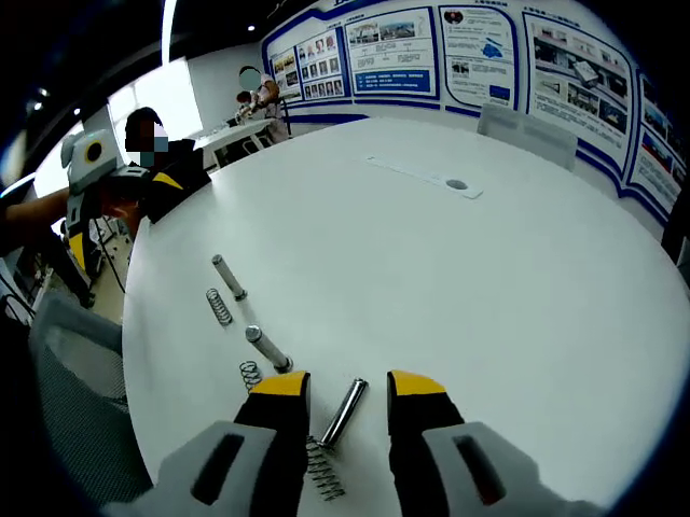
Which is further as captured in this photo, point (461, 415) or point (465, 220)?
point (465, 220)

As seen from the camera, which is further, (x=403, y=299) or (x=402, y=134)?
(x=402, y=134)

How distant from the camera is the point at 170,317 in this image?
0.715 feet

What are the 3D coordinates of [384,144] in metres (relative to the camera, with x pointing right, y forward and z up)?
(0.099, 0.564, 0.340)

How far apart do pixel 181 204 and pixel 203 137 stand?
366.7cm

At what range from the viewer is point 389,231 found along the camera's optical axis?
28.1 centimetres

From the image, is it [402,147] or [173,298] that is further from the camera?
[402,147]

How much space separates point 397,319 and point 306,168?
1.395 feet

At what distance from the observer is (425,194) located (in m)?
0.34

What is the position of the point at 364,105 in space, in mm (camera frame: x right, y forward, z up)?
(195, 2249, 1964)

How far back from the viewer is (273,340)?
0.621 ft

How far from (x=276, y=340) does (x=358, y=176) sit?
0.34m

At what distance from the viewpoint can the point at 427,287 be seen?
213 millimetres

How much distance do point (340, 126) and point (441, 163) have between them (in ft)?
1.95

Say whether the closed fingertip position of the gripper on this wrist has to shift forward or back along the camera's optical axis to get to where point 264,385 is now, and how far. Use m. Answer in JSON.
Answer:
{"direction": "back", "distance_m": 0.037}

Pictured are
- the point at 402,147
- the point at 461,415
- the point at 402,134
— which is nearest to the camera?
the point at 461,415

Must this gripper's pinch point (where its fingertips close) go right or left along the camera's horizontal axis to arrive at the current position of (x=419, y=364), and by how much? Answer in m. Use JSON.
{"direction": "right", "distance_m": 0.051}

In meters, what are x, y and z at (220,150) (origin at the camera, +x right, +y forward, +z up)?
(-1.577, 2.206, 1.435)

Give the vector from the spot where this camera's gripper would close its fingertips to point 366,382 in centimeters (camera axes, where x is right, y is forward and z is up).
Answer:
(0.8, 2.5, -2.3)

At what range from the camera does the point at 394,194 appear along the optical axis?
34.8cm

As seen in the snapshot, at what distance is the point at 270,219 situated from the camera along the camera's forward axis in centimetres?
34.0

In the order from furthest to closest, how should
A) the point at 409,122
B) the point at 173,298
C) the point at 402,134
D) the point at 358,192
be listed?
the point at 409,122, the point at 402,134, the point at 358,192, the point at 173,298

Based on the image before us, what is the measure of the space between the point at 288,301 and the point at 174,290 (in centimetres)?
19.0

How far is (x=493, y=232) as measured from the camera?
260 mm

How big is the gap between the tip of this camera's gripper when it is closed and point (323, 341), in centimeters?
6.4

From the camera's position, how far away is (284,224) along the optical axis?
12.66 inches

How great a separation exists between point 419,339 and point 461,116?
2.20 metres
